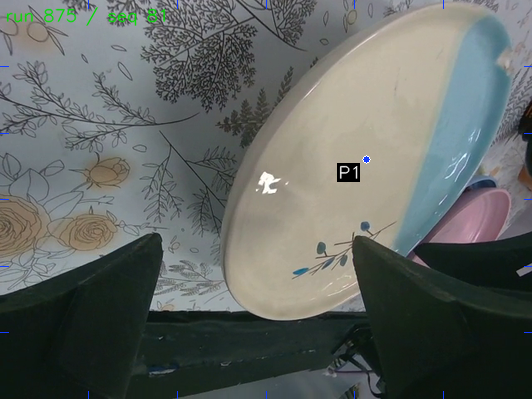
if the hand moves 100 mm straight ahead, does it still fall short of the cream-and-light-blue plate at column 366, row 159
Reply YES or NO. NO.
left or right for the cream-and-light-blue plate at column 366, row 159 right
